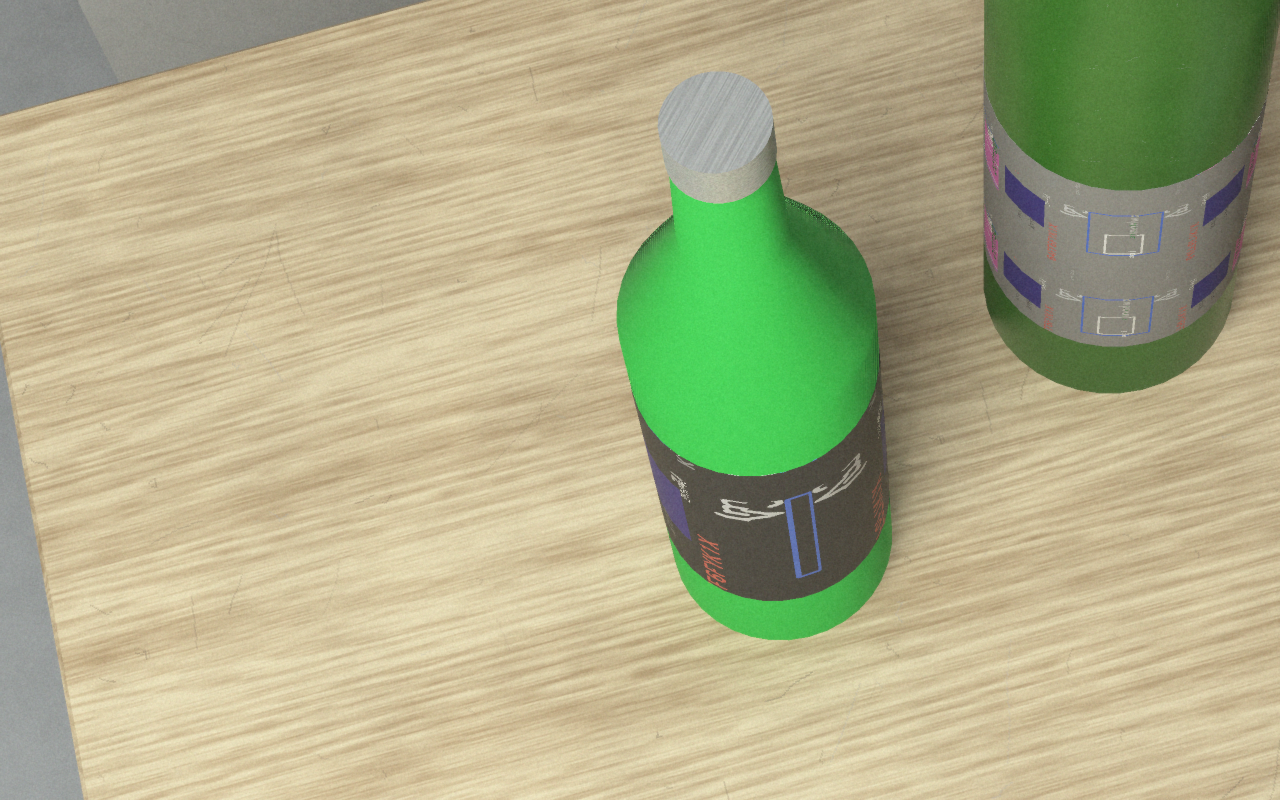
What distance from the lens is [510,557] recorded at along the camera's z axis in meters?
1.099

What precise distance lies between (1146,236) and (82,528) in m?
0.392

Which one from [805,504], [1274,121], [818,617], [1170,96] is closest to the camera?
[1170,96]

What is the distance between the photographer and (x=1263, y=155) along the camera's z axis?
113.2cm

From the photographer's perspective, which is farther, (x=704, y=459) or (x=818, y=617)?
(x=818, y=617)

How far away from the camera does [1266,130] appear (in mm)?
1135

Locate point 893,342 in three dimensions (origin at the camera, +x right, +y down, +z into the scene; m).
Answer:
(0.090, -0.020, 1.117)

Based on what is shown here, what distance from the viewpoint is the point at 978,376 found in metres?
1.109

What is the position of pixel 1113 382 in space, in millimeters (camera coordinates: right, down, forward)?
(164, -6, 1092)

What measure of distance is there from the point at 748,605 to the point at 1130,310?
6.27 inches

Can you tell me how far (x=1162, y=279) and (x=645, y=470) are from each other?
7.82 inches

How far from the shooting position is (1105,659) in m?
1.063

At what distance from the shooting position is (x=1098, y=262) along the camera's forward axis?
100.7 cm

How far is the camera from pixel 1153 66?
889 millimetres

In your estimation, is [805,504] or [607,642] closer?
[805,504]

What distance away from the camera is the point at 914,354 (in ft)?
3.656

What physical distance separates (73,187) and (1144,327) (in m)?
0.402
